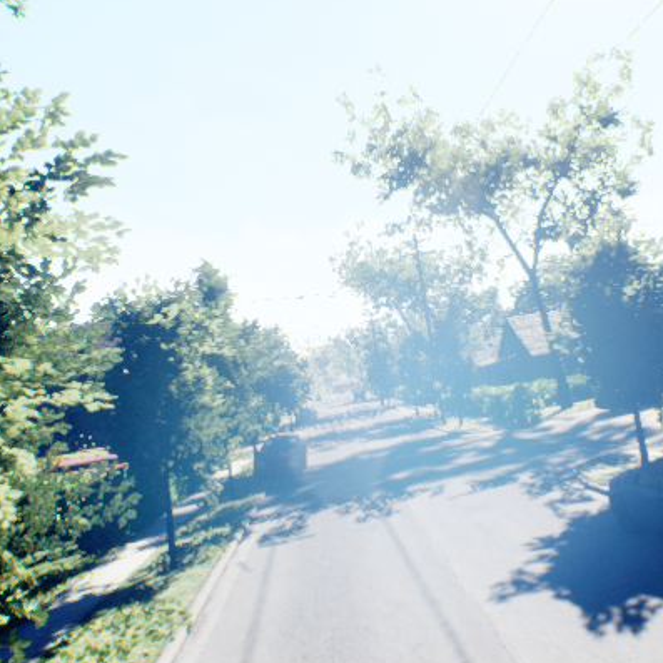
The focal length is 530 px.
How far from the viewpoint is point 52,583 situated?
506 inches

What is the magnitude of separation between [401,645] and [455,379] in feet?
74.5

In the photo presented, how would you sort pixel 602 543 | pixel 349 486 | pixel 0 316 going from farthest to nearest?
1. pixel 349 486
2. pixel 602 543
3. pixel 0 316

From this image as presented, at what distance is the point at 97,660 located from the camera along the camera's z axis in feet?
27.4

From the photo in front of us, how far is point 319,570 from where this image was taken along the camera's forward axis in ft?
35.0

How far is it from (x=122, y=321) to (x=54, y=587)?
588 centimetres

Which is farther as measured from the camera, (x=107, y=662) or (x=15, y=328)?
(x=107, y=662)

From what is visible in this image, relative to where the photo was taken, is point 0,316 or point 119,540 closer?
point 0,316

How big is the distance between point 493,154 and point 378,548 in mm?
24924

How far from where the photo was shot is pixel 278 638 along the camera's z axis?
8.11m

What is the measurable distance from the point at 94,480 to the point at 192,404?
6.19 metres

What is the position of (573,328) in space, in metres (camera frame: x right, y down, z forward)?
(5.83, -0.08, 12.13)

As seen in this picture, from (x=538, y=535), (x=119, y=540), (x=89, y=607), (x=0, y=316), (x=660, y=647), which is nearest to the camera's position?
(x=0, y=316)

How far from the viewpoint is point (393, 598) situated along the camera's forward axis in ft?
28.3

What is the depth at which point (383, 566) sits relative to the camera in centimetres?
1015

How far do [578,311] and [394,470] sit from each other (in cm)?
1028

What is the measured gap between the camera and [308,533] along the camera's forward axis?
44.5 feet

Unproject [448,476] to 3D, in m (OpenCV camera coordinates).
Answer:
(3.89, 4.69, 17.17)

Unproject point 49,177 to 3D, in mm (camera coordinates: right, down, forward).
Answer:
(-2747, -1541, 5660)

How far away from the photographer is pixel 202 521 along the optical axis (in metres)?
16.6

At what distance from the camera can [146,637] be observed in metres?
8.83

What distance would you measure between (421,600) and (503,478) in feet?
26.5

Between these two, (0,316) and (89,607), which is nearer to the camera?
(0,316)
